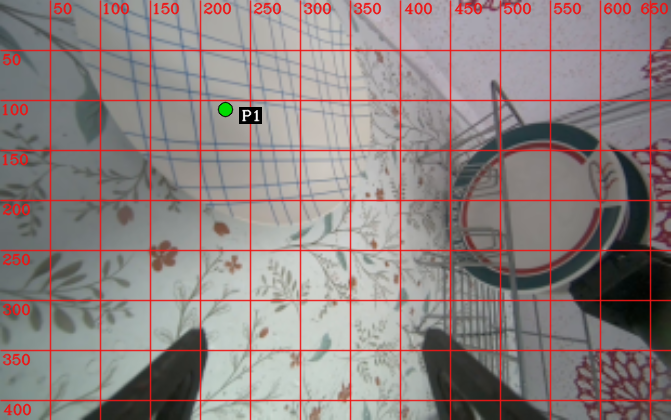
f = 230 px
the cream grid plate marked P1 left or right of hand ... Left
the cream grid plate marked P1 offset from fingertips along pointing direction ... 5.1 in
